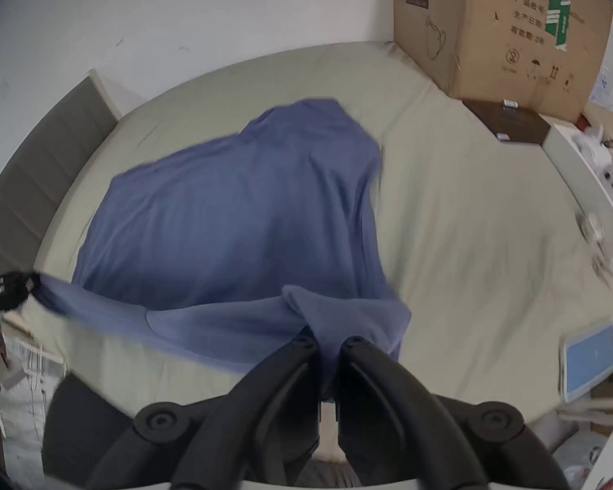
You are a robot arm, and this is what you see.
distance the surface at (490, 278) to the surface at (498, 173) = 193 millimeters
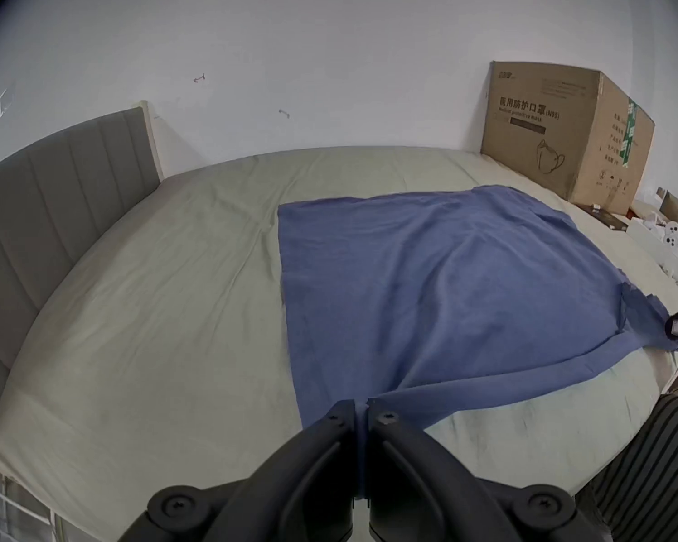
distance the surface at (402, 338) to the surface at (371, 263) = 115 millimeters
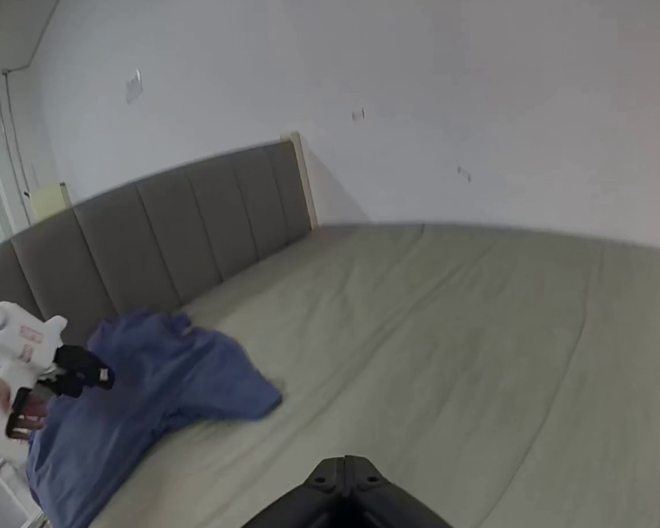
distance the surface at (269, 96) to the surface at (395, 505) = 1375 millimeters
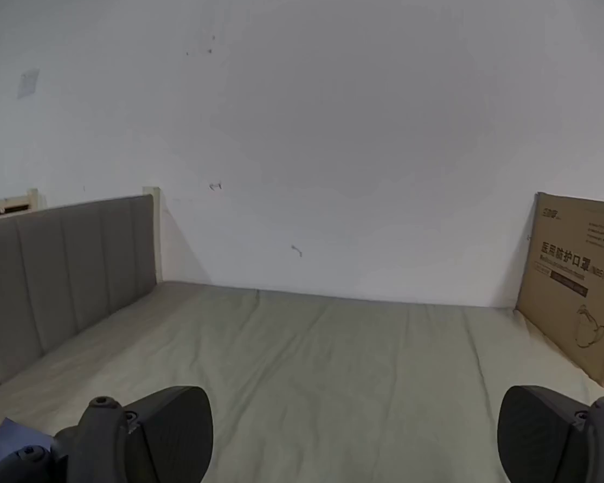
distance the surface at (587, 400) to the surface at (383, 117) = 1088 millimeters
